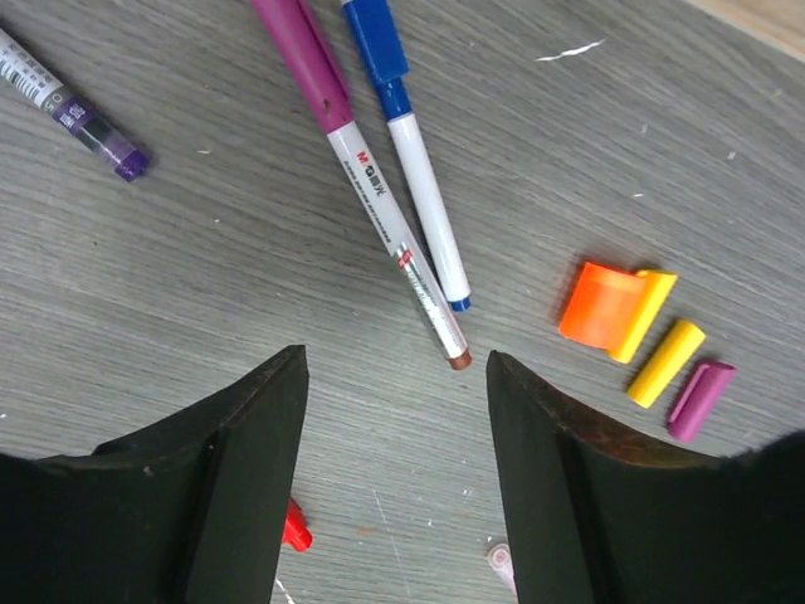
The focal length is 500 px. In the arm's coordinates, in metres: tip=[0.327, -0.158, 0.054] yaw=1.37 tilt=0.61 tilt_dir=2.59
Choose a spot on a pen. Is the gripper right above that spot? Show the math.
Pen: pixel (289, 19)
Going straight down, the gripper lands at: (371, 316)
Error right in the image ≈ -0.026 m
Error up in the image ≈ 0.096 m
Image right, in the arm's axes = (cos(yaw), sin(yaw)) = (cos(1.37), sin(1.37)) = (0.199, 0.980)
Image up, in the arm's axes = (-sin(yaw), cos(yaw)) = (-0.980, 0.199)
Move = error right × image right + error up × image up = -0.026 × (0.199, 0.980) + 0.096 × (-0.980, 0.199) = (-0.099, -0.006) m
Target = tip + move = (0.327, -0.158) + (-0.099, -0.006) = (0.228, -0.164) m
Distance to move = √((-0.099)² + (-0.006)²) = 0.099 m
Lined up (within 0.02 m)? 0.099 ≥ 0.02, so no
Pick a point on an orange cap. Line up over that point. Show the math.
Orange cap: pixel (605, 298)
Going straight down, the gripper lands at: (371, 316)
Error right in the image ≈ 0.088 m
Error up in the image ≈ 0.007 m
Image right, in the arm's axes = (cos(yaw), sin(yaw)) = (cos(1.37), sin(1.37)) = (0.199, 0.980)
Image up, in the arm's axes = (-sin(yaw), cos(yaw)) = (-0.980, 0.199)
Move = error right × image right + error up × image up = 0.088 × (0.199, 0.980) + 0.007 × (-0.980, 0.199) = (0.011, 0.088) m
Target = tip + move = (0.327, -0.158) + (0.011, 0.088) = (0.338, -0.070) m
Distance to move = √(0.011² + 0.088²) = 0.089 m
Lined up before moving (within 0.02 m)? 0.089 ≥ 0.02, so no
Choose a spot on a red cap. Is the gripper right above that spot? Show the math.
Red cap: pixel (297, 535)
Going straight down, the gripper lands at: (371, 316)
Error right in the image ≈ -0.032 m
Error up in the image ≈ -0.092 m
Image right, in the arm's axes = (cos(yaw), sin(yaw)) = (cos(1.37), sin(1.37)) = (0.199, 0.980)
Image up, in the arm's axes = (-sin(yaw), cos(yaw)) = (-0.980, 0.199)
Move = error right × image right + error up × image up = -0.032 × (0.199, 0.980) + (-0.092) × (-0.980, 0.199) = (0.084, -0.050) m
Target = tip + move = (0.327, -0.158) + (0.084, -0.050) = (0.411, -0.208) m
Distance to move = √(0.084² + (-0.050)²) = 0.098 m
Lined up (within 0.02 m)? 0.098 ≥ 0.02, so no
